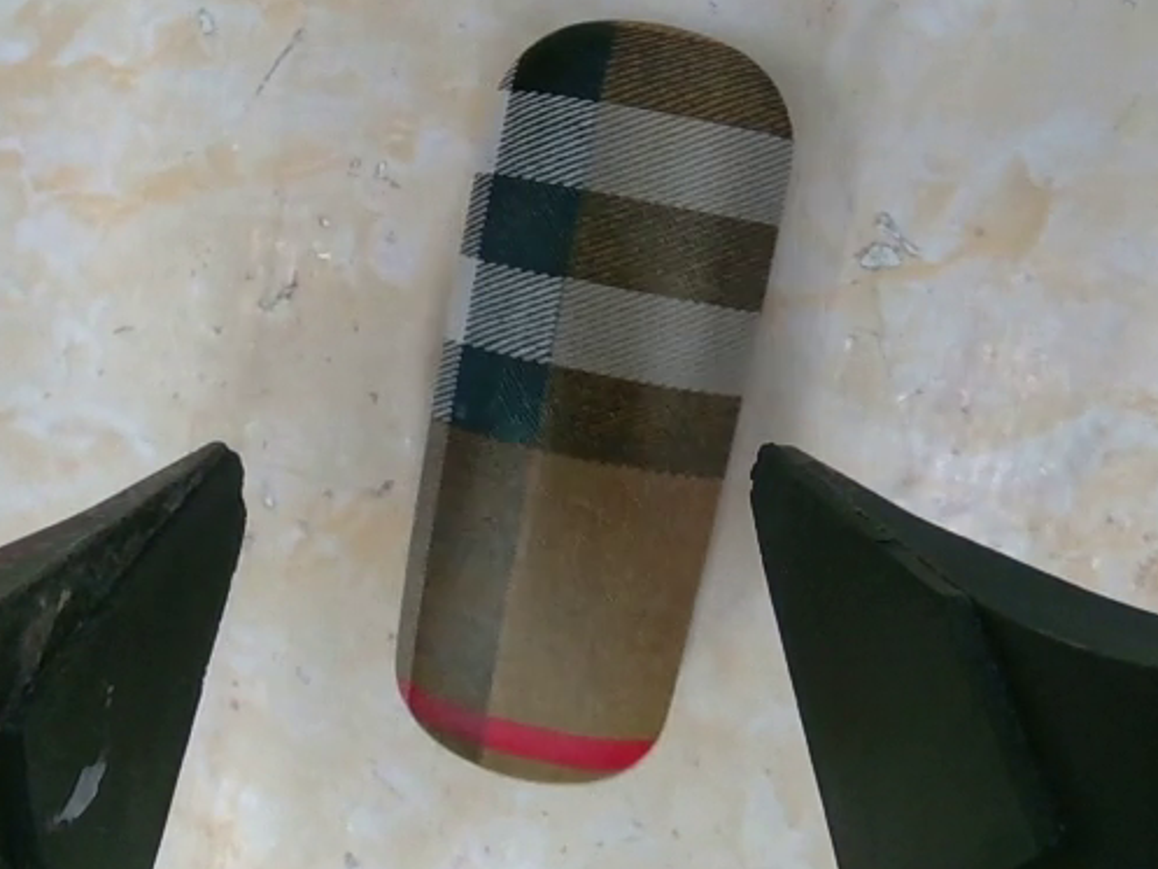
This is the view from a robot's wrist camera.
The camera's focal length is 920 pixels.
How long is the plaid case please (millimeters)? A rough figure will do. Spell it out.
one hundred fifty-three millimetres
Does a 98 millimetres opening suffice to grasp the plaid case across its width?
yes
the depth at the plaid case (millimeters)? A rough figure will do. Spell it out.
one hundred sixty-seven millimetres
